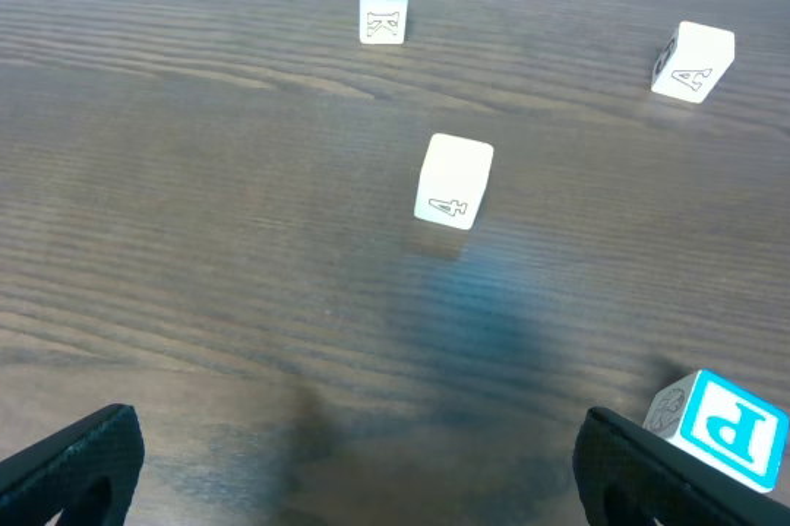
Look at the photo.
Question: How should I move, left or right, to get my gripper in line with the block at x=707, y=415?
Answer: right

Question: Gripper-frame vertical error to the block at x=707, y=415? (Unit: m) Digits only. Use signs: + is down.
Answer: 0.043

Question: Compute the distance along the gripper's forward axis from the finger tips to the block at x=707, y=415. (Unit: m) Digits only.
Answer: 0.049

